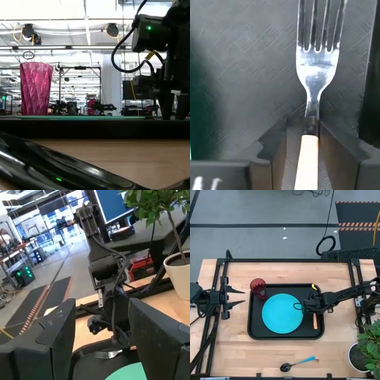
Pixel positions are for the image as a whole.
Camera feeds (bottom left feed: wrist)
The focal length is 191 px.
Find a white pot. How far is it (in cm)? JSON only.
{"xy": [187, 274], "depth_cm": 59.4}
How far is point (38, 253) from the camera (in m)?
5.657
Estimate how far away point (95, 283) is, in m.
0.476
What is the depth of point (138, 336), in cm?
9.2
